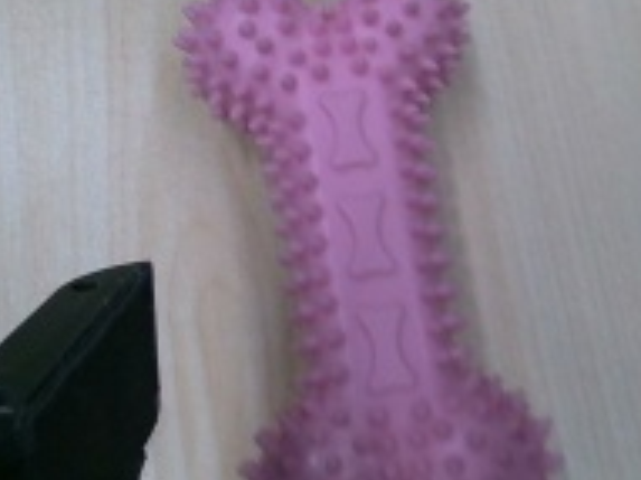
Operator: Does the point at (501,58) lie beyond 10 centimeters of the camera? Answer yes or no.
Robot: Yes.
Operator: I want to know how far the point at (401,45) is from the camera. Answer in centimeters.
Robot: 13.9 centimeters.
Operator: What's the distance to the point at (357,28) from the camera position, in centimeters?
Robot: 14.1 centimeters.
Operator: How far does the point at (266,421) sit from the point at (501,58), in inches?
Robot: 3.9 inches.
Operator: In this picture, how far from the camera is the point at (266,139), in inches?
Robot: 5.6 inches.
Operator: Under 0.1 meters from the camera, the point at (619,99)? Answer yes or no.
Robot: No.
